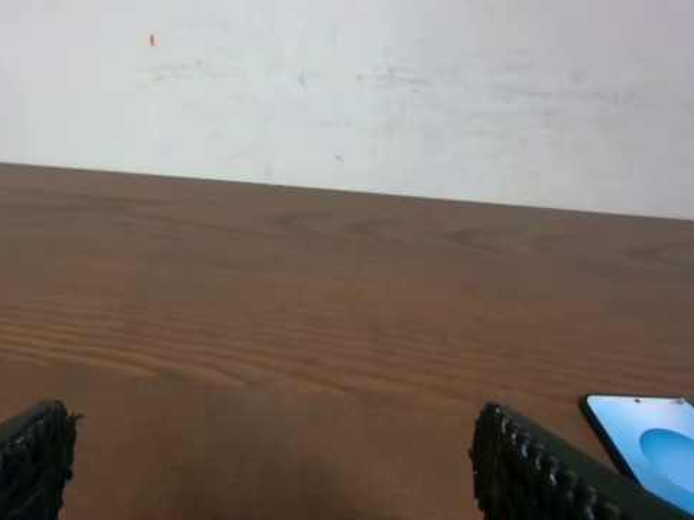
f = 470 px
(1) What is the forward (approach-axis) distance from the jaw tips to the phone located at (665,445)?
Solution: Roughly 5.5 in
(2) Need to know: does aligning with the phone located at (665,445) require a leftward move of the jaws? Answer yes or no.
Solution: No
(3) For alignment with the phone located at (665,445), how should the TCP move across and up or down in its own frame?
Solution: Right: 9.5 in, then down: 6.2 in
